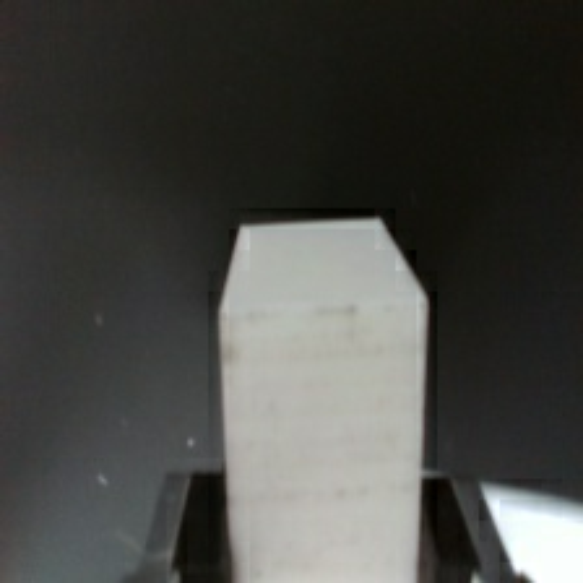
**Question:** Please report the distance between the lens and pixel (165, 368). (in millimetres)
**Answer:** approx. 108 mm

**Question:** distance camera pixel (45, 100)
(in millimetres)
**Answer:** approx. 98 mm

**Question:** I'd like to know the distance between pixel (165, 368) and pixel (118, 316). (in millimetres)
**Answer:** approx. 14 mm

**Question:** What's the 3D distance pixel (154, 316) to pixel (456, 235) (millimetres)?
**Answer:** approx. 79 mm

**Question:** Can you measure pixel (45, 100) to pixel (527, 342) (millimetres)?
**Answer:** approx. 127 mm

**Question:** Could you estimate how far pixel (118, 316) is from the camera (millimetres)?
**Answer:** approx. 106 mm

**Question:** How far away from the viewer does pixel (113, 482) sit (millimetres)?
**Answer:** approx. 111 mm

